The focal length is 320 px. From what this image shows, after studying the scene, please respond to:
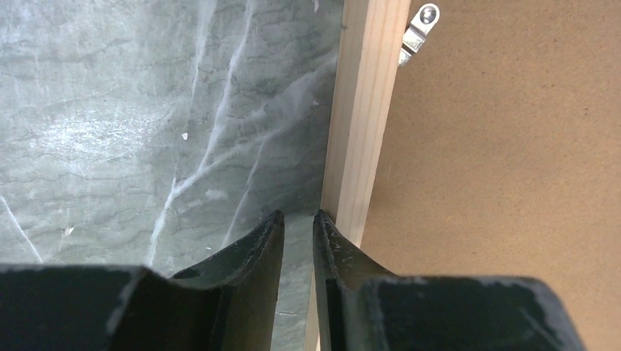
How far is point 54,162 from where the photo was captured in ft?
0.365

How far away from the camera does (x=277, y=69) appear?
0.382ft

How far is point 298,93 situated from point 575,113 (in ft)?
0.465

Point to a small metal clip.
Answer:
(417, 29)

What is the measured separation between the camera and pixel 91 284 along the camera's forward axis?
0.033 metres

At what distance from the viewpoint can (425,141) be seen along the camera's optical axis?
14.9 cm

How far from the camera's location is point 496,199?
175 mm

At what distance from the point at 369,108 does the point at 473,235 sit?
0.117 m

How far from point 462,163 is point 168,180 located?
0.138 meters

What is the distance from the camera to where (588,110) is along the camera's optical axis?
6.18 inches

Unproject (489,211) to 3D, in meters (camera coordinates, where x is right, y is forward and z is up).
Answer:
(0.102, 0.178, -0.019)

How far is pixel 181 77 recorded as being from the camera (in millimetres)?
109

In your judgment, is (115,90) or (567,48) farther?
(567,48)

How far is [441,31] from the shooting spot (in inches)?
4.91

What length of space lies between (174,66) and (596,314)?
0.334 meters

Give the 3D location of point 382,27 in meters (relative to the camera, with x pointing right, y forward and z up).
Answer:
(0.025, 0.106, 0.051)

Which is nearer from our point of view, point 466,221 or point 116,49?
point 116,49

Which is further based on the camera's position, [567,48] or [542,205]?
[542,205]
